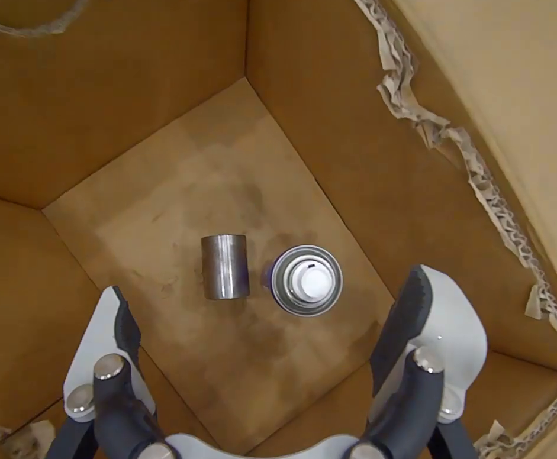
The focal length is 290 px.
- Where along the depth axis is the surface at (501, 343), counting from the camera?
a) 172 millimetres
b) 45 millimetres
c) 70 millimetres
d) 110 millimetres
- a
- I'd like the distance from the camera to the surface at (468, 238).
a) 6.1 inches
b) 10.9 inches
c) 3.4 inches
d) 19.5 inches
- a
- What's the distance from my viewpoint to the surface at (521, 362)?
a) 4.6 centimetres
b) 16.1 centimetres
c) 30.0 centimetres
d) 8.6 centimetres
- b
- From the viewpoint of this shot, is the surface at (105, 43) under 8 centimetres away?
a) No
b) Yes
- a
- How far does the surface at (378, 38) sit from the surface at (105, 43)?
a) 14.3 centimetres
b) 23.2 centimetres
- a
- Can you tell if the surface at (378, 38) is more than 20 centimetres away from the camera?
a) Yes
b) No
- b
